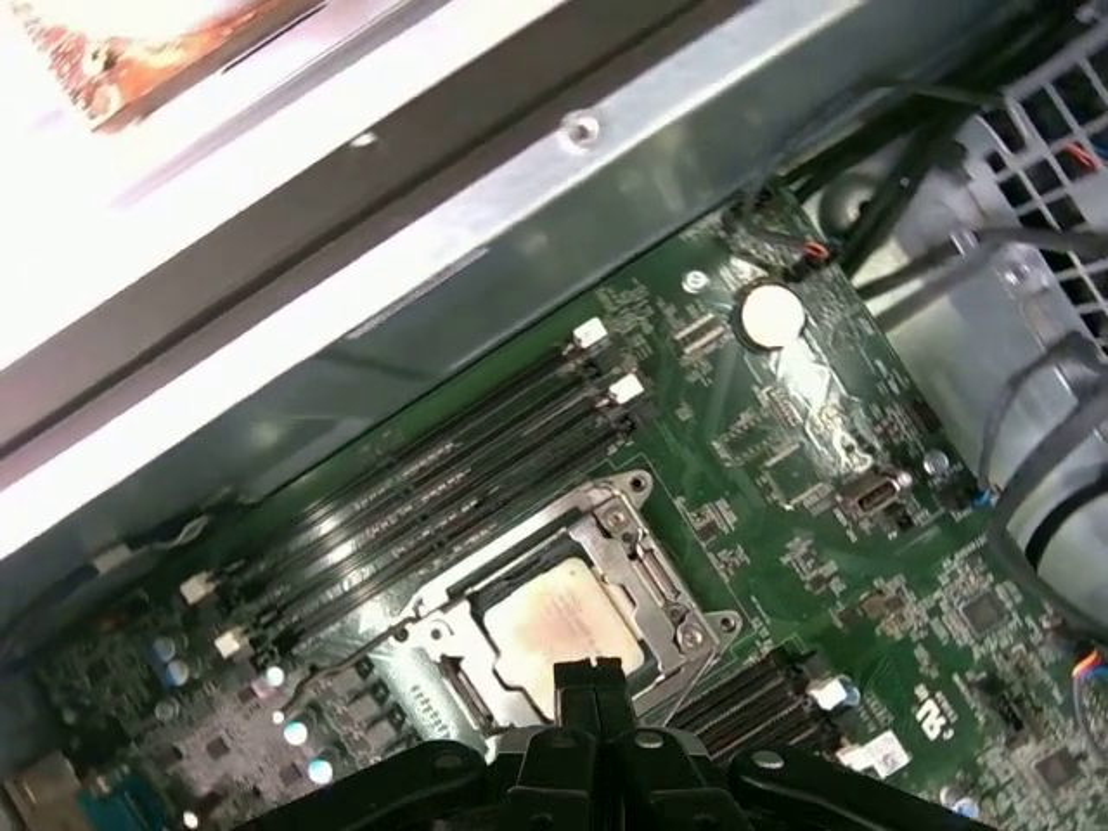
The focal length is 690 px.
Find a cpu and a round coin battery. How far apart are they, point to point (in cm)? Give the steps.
Cpu: pixel (560, 625), depth ≈ 22.1 cm
Round coin battery: pixel (771, 315), depth ≈ 22.3 cm
Difference in the image plane ≈ 12.1 cm
Depth difference = 22.3 − 22.1 = 0.2 cm
Straight-line distance = √(difference in the image plane² + depth difference²) = √(12.1² + 0.2²) = 12.1 cm
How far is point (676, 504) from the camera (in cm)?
22.9
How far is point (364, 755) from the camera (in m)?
0.226
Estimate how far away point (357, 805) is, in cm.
8.6
